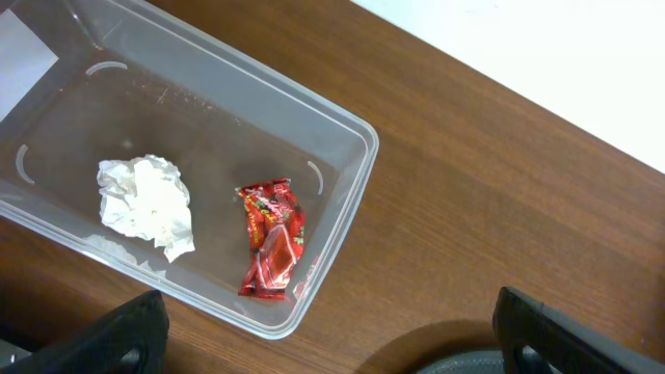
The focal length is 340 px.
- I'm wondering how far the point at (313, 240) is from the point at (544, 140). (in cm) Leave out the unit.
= 34.3
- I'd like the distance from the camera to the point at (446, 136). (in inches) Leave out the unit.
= 16.5
